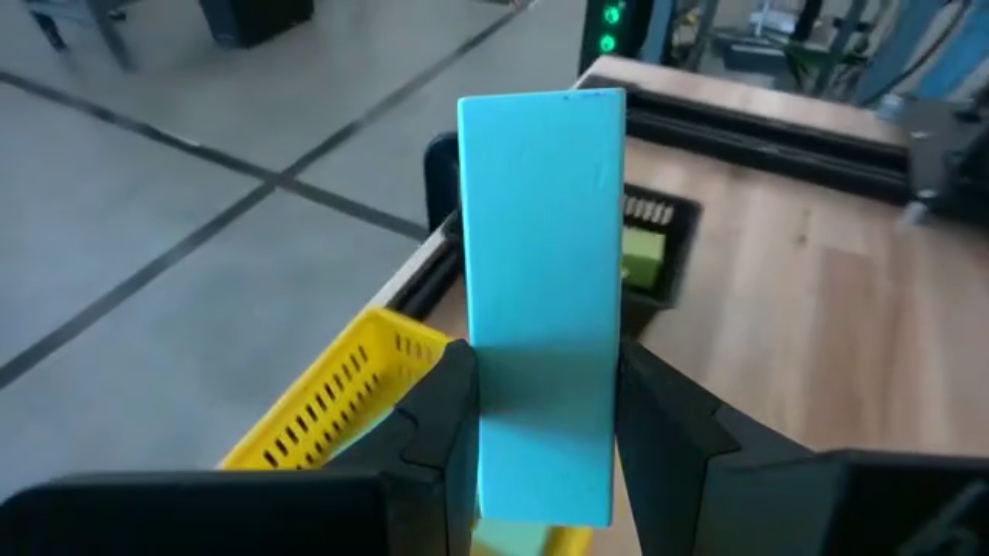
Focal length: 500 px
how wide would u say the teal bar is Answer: Best guess: 2.9 centimetres.
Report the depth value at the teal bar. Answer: I'd estimate 9.4 centimetres.
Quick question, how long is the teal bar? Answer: Probably 8.7 centimetres.
